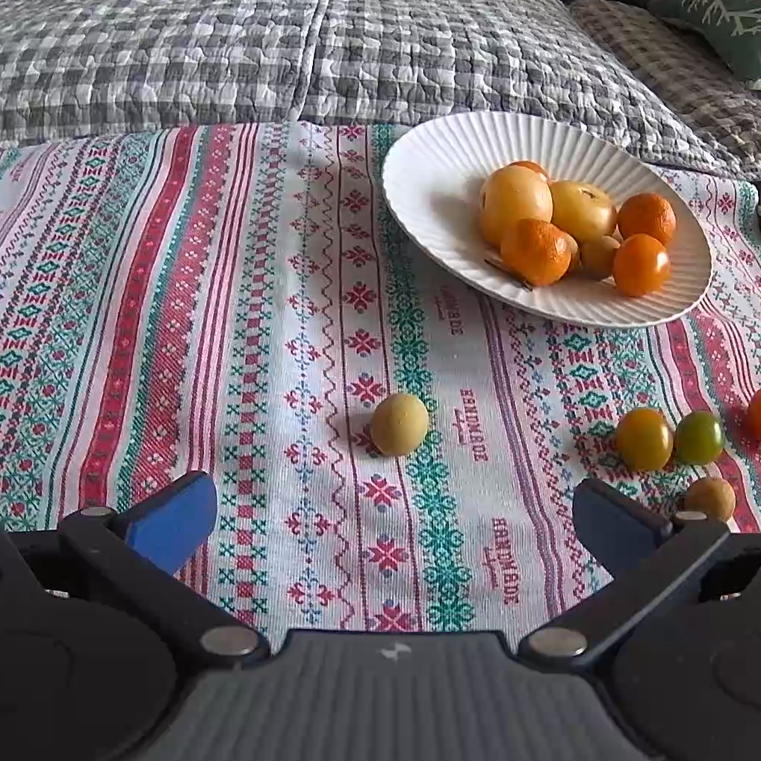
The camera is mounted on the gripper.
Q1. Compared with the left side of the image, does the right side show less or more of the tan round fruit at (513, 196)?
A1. more

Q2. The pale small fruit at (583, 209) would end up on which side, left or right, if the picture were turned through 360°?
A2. right

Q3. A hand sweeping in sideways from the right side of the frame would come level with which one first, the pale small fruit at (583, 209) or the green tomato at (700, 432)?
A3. the green tomato

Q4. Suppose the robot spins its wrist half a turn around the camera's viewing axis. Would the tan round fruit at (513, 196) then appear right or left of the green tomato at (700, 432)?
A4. right

